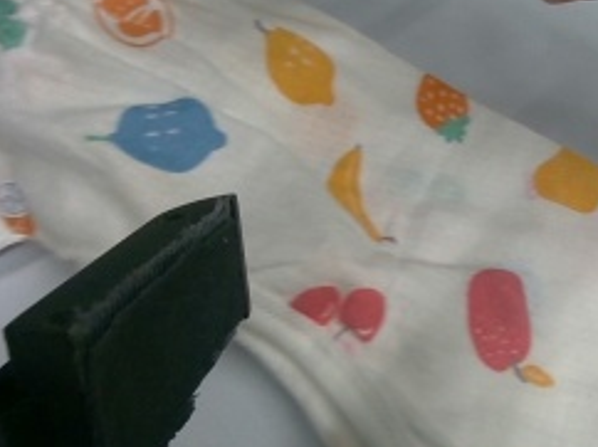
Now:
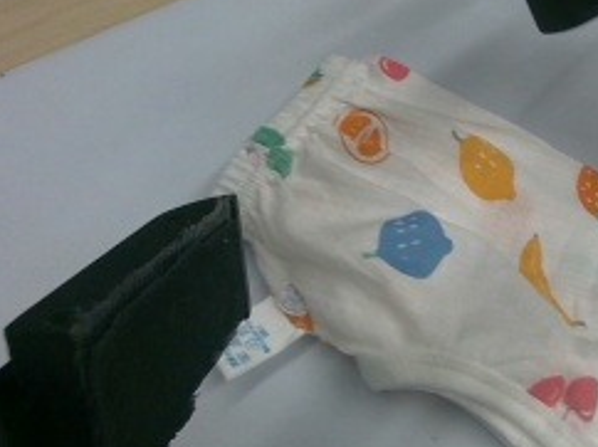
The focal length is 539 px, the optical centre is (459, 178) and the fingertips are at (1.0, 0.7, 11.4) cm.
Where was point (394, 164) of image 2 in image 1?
[173, 51]
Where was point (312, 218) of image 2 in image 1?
[40, 100]
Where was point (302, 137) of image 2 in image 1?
[43, 7]
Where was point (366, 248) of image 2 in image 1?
[96, 131]
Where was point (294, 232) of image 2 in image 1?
[2, 111]
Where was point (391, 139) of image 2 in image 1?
[177, 25]
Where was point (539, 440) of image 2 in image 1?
[303, 364]
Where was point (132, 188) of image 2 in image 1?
out of view
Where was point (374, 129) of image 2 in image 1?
[153, 11]
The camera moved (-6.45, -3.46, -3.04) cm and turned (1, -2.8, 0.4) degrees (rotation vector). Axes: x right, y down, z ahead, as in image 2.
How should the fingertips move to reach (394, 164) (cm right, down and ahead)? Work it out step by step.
Same point in image 1: (173, 51)
Lens distortion: small
Corrected for the turn = (173, 51) rotated by (-1, 2.8, -0.4) degrees = (206, 66)
Shift in x = 206 - 394 = -188 px
Pixels from centre = 206 - 459 = -253 px
Depth = (focal length * move right - pixels from centre * move ahead) / shift = (539 * (-6.45) - (-253) * (-3.04)) / (-188) = (-3476.55 - 769.12) / (-188) = -4245.67 / (-188) = 22.6 cm
Right of the camera = (x - centre x) * depth / focal length = (394 - 459) * 22.6 / 539 = -2.7 cm
Down from the camera = (y - centre y) * depth / focal length = (164 - 178) * 22.6 / 539 = -0.6 cm
Offset = (right, down, depth) - fingertips = (-2.7, -0.6, 22.6) - (1.0, 0.7, 11.4) = (-3.7, -1.3, 11.2) cm
Between the fingers? no
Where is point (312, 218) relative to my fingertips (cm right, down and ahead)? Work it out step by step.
Same point in image 1: (40, 100)
Lens distortion: small
Corrected for the turn = (40, 100) rotated by (-1, 2.8, -0.4) degrees = (81, 115)
Shift in x = 81 - 312 = -231 px
Pixels from centre = 81 - 459 = -378 px
Depth = (focal length * move right - pixels from centre * move ahead) / shift = (539 * (-6.45) - (-378) * (-3.04)) / (-231) = (-3476.55 - 1149.12) / (-231) = -4625.67 / (-231) = 20.0 cm
Right of the camera = (x - centre x) * depth / focal length = (312 - 459) * 20.0 / 539 = -5.5 cm
Down from the camera = (y - centre y) * depth / focal length = (218 - 178) * 20.0 / 539 = 1.5 cm
Offset = (right, down, depth) - fingertips = (-5.5, 1.5, 20.0) - (1.0, 0.7, 11.4) = (-6.5, 0.8, 8.6) cm
Between the fingers? no
